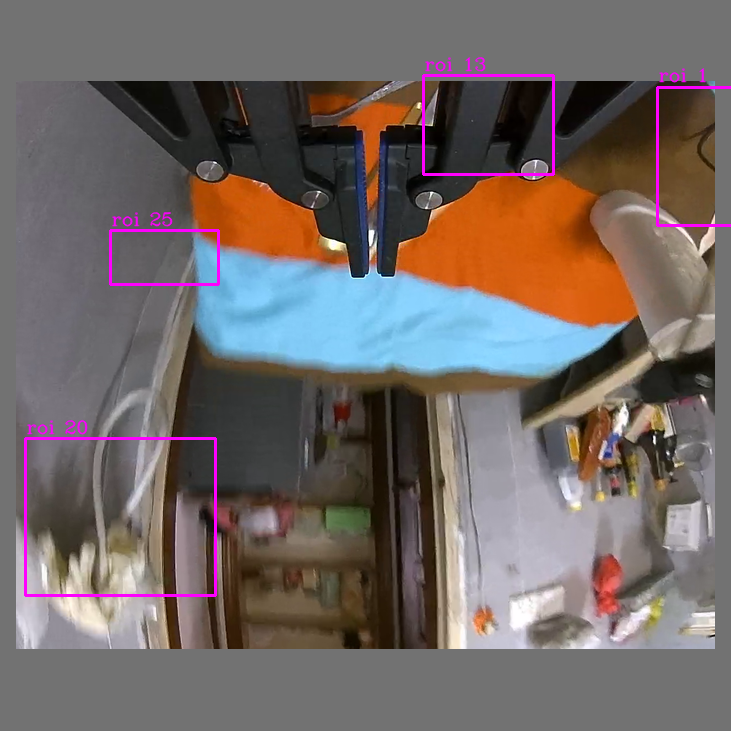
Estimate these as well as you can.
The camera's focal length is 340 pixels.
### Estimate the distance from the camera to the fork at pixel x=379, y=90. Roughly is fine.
In this image, the depth of the fork at pixel x=379, y=90 is roughly 0.15 metres.

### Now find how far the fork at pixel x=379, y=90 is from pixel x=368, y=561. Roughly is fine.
A string stretched from pixel x=368, y=561 to the fork at pixel x=379, y=90 would measure 2.12 metres.

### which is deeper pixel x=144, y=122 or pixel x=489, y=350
Between pixel x=144, y=122 and pixel x=489, y=350, the more distant from the lens is pixel x=489, y=350.

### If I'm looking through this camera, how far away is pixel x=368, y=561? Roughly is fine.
In this image, the depth of pixel x=368, y=561 is roughly 1.79 metres.

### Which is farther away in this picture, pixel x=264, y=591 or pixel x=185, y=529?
From the camera's viewpoint, the farther of pixel x=264, y=591 and pixel x=185, y=529 is pixel x=264, y=591.

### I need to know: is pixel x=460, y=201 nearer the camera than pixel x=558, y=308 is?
Yes.

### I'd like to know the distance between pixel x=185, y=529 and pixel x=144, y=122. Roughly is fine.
The 3D distance between pixel x=185, y=529 and pixel x=144, y=122 comes to 1.58 metres.

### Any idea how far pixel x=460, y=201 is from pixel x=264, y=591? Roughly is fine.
The distance from pixel x=460, y=201 to pixel x=264, y=591 is 2.14 metres.

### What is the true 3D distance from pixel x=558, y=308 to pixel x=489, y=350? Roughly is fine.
The segment joining pixel x=558, y=308 and pixel x=489, y=350 has a length of 0.10 metres.

